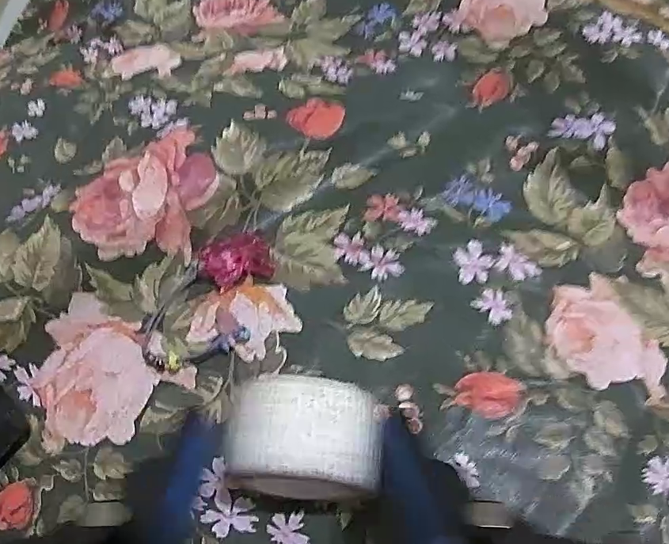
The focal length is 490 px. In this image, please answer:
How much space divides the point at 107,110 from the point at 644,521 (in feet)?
0.93

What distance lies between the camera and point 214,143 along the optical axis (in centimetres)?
18.3

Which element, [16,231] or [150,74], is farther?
[150,74]

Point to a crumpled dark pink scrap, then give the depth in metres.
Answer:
[235,261], 0.172 metres

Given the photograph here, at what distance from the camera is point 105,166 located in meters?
0.18

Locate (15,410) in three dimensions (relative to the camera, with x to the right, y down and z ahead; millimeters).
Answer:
(-106, 45, 133)

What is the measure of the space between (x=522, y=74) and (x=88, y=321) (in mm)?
215

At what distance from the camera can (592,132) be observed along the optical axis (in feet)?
0.60

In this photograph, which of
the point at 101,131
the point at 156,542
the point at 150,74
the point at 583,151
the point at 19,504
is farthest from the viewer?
the point at 150,74

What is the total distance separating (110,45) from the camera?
0.26m

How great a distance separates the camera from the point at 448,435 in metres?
0.13

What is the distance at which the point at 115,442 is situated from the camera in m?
0.14

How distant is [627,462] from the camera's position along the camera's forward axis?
0.12m

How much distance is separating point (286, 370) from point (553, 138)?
0.15 meters

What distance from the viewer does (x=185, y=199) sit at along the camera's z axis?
0.17 meters

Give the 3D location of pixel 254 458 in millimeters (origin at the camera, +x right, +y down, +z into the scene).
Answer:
(-17, 41, 102)

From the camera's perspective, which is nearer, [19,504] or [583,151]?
[19,504]

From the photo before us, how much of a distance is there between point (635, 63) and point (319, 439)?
20.8 cm
